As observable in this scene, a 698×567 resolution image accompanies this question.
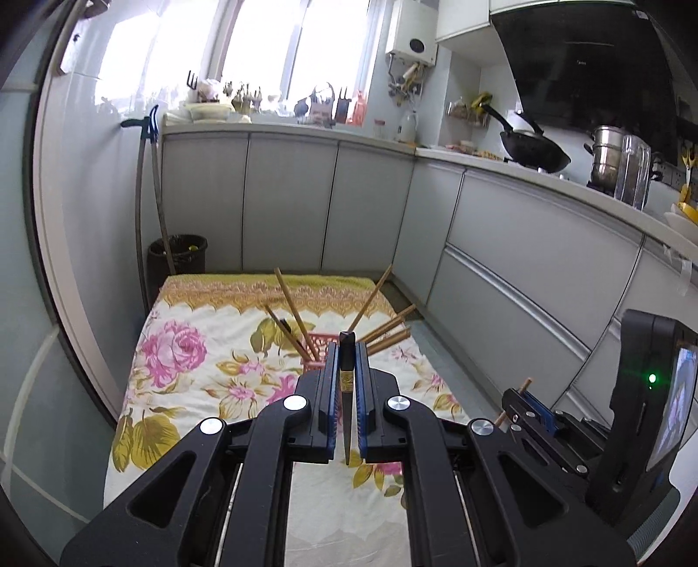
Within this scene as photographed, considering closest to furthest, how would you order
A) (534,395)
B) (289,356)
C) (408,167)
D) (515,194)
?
(289,356), (534,395), (515,194), (408,167)

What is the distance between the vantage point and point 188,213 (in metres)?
1.03

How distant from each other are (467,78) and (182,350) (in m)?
2.03

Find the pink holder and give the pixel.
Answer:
(314, 349)

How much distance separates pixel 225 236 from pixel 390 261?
883mm

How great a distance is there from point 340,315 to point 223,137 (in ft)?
2.99

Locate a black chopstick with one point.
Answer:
[346,392]

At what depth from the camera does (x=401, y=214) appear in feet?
4.50

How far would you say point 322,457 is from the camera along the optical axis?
0.224ft

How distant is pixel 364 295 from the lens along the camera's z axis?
2.438ft

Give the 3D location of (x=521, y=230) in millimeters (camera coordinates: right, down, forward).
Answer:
(535, -172, 703)

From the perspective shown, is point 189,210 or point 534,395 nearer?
point 534,395

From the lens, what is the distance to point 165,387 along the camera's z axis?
13.93 inches

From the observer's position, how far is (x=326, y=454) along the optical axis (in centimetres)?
6.8

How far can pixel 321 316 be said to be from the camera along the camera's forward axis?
2.067 ft

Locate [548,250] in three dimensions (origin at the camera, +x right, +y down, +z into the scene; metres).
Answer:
(0.568, -0.101, 0.611)

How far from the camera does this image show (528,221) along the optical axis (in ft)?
2.21

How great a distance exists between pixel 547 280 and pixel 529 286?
2.83 inches
